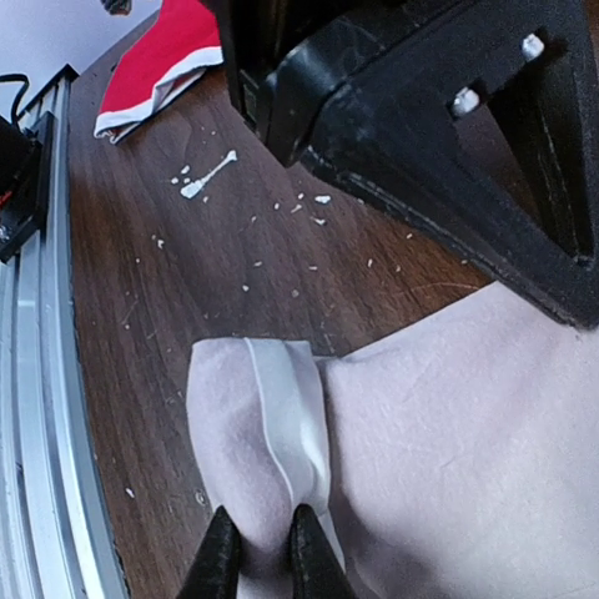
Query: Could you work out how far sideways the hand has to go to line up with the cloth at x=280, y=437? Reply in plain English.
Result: Relative to the jaws, the side-to-side position of the cloth at x=280, y=437 is 0.3 cm to the right.
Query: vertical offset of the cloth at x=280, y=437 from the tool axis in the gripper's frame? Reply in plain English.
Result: To line the gripper up with the cloth at x=280, y=437 in its own frame, it must move 2.2 cm up.
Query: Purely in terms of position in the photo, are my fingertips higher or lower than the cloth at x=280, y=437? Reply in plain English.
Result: In the photo, the fingertips appear lower than the cloth at x=280, y=437.
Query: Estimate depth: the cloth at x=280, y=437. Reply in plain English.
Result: The distance from the camera to the cloth at x=280, y=437 comes out to 9.0 cm.
